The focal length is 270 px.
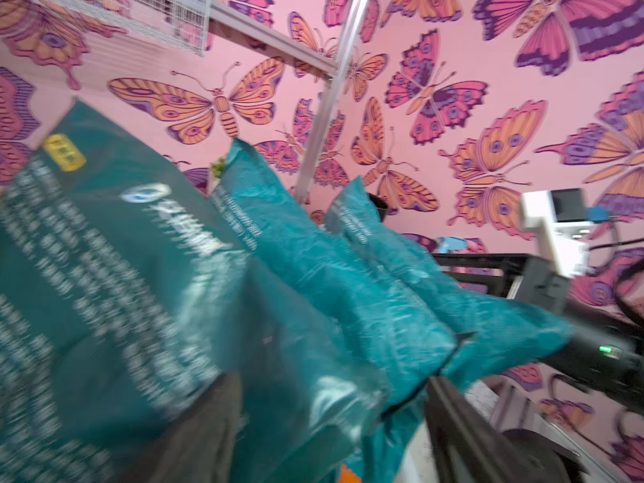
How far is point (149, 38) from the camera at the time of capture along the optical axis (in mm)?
484

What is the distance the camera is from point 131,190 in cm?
13.4

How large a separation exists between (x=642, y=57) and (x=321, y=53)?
615mm

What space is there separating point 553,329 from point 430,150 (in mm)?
531

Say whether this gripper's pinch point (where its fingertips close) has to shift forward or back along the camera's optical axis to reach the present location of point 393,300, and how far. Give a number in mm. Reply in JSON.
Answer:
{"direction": "forward", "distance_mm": 41}

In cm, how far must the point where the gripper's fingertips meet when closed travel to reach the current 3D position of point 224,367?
4.1

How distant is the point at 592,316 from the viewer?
7.17 inches

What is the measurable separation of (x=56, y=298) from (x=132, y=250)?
0.119 feet

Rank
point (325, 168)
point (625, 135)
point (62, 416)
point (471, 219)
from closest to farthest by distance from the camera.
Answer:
point (62, 416), point (625, 135), point (471, 219), point (325, 168)

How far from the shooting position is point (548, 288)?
174 mm

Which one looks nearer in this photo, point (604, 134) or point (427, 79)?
point (604, 134)

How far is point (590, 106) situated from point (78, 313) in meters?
0.657

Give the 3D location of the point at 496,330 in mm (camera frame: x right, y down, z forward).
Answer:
(103, 49, 155)

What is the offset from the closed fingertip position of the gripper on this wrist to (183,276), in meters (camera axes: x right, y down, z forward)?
(-0.059, -0.036, 0.015)

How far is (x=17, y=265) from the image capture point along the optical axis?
5.10 inches

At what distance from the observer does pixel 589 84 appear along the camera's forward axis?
41.3cm

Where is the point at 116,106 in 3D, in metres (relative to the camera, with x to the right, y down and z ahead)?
(-0.371, -0.230, 0.506)

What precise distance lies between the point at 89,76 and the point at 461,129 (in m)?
0.687

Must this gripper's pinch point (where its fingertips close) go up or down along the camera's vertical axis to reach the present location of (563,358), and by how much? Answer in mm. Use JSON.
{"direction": "down", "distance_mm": 29}

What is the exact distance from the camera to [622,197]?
0.400 m

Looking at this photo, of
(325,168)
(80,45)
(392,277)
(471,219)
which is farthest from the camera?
(325,168)

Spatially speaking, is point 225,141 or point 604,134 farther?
point 225,141

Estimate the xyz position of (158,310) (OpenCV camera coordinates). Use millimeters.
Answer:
(-61, 24, 106)

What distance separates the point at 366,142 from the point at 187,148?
1.437 feet

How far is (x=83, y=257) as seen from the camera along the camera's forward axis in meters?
0.125

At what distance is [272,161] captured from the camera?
0.789 metres

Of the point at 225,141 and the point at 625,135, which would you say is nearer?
the point at 625,135
